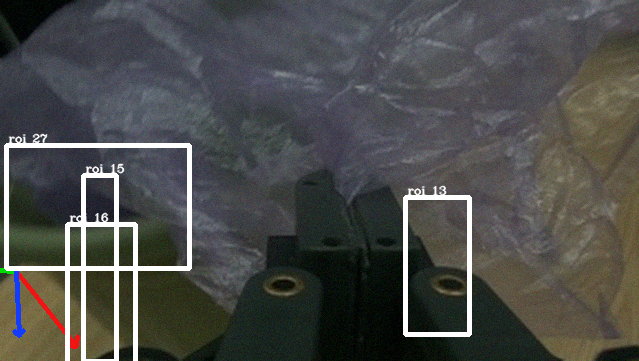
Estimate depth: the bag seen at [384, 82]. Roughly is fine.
0.13 metres
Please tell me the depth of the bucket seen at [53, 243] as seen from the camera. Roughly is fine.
0.14 metres
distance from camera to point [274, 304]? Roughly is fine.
0.07 metres
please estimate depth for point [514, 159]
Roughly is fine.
0.12 metres
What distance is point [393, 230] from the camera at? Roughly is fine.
0.09 metres
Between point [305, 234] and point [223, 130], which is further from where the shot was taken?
point [223, 130]
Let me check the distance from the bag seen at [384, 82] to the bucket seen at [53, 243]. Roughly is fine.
0.11 metres
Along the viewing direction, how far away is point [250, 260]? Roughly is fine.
0.10 metres
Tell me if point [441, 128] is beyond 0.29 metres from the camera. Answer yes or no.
no
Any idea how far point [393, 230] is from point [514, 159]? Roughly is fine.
0.05 metres
